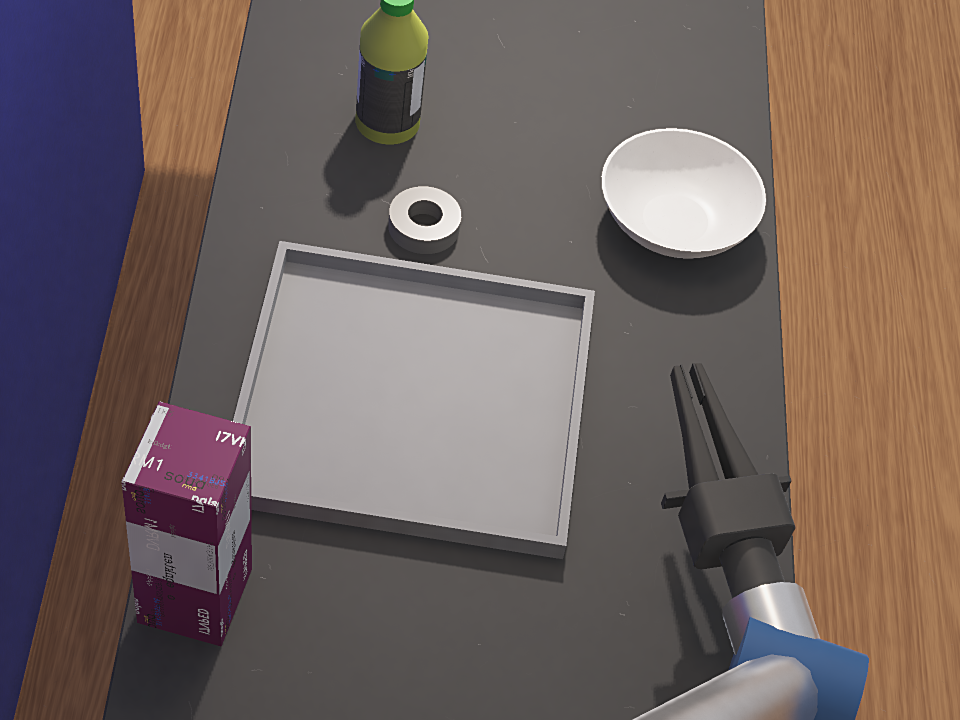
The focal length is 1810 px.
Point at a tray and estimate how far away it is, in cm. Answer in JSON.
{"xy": [417, 399], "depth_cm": 153.3}
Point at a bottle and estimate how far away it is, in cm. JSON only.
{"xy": [391, 73], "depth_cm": 164.1}
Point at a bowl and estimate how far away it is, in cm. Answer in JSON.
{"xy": [682, 192], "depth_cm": 170.7}
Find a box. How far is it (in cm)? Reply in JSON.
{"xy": [189, 522], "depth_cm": 124.6}
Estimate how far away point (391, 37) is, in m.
1.619
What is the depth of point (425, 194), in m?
1.655
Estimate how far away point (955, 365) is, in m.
2.622
